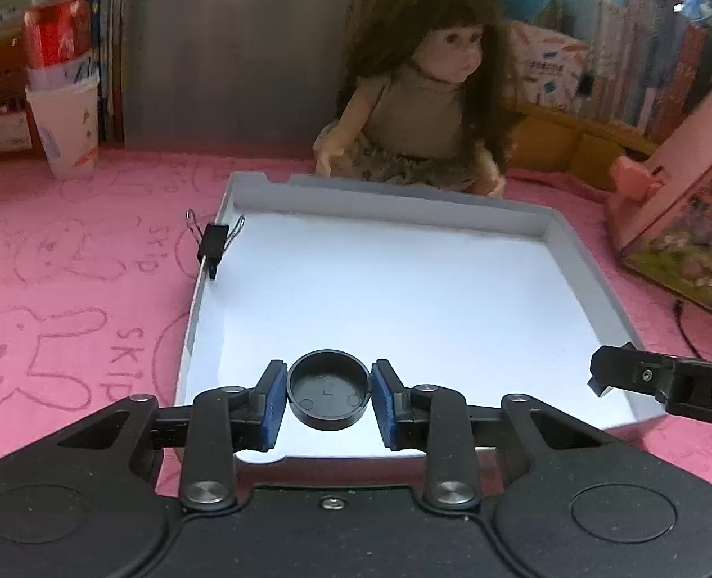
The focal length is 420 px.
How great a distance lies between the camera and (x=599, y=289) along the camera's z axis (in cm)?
30.9

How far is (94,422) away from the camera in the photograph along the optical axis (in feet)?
0.252

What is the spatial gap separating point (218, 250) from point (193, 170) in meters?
0.171

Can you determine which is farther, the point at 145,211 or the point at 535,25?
the point at 535,25

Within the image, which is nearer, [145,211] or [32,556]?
[32,556]

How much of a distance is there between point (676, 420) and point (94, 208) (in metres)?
0.520

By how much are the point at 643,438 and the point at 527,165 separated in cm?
36.9

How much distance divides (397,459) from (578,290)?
0.813 ft

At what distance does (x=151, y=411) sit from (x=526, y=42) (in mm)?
501

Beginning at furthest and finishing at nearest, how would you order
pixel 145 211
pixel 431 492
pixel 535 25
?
pixel 535 25 → pixel 145 211 → pixel 431 492

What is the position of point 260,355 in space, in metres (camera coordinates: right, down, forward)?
(-0.055, 0.038, 0.236)

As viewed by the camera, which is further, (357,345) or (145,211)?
(145,211)

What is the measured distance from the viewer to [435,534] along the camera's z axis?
53 millimetres

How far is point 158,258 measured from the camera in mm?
280

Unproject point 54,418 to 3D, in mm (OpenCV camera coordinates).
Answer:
(-163, 73, 178)

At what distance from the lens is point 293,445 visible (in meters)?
0.202

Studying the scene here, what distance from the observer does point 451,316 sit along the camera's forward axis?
29.1 cm

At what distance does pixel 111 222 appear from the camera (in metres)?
0.299

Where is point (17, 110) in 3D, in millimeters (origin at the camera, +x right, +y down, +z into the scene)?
(-365, -190, 313)

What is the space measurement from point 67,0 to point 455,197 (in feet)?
1.256

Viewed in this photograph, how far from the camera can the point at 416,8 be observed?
278 millimetres

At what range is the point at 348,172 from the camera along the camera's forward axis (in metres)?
0.377

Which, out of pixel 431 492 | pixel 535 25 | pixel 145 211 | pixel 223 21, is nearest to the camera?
pixel 431 492
